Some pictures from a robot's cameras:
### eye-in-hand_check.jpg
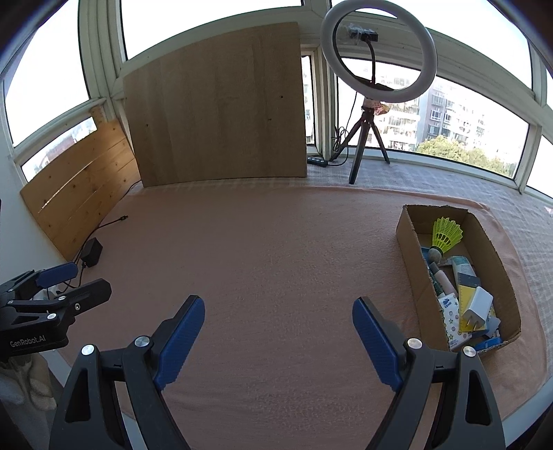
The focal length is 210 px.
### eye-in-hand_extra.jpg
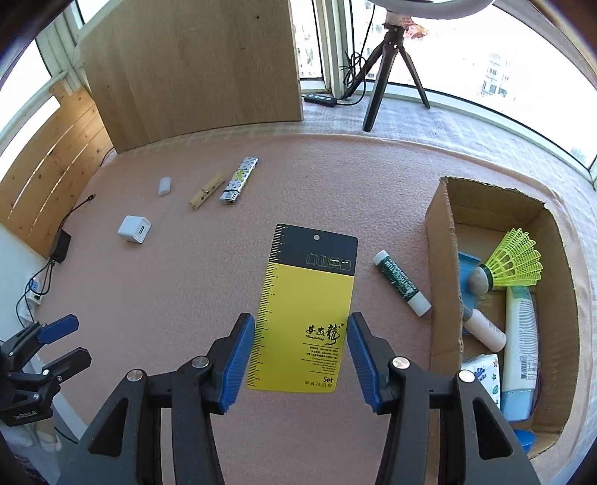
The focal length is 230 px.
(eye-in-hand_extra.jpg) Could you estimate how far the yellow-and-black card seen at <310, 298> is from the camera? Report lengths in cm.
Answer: It's roughly 12.3 cm from the lens.
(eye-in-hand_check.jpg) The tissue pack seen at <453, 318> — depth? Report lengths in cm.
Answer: Its depth is about 19.2 cm.
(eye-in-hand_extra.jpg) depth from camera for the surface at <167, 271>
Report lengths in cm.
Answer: Its depth is about 24.8 cm.
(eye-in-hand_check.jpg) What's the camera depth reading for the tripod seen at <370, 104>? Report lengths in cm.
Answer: 38.8 cm, roughly.
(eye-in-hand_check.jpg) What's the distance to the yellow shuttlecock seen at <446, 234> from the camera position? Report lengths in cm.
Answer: The camera is 27.0 cm from the yellow shuttlecock seen at <446, 234>.
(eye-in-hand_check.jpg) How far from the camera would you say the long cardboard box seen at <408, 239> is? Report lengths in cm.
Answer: Maybe 28.9 cm.
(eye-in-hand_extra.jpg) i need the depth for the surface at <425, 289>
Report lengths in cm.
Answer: I'd say 19.6 cm.
